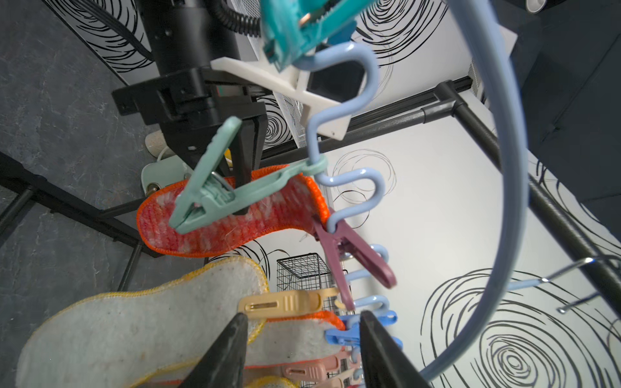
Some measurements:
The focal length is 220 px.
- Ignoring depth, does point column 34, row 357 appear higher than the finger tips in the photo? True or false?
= false
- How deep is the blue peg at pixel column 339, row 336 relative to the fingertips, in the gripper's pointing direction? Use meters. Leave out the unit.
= 0.039
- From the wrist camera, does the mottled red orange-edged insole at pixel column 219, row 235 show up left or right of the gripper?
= left
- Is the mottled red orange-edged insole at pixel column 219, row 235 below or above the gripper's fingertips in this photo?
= above
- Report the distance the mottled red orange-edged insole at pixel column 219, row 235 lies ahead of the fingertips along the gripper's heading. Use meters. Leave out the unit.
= 0.107
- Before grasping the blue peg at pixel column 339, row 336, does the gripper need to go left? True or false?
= false
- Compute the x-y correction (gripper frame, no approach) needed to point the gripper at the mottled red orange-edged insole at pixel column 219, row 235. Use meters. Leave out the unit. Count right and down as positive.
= [-0.084, 0.039]
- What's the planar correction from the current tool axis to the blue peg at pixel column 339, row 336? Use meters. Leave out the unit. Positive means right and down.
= [0.026, 0.075]
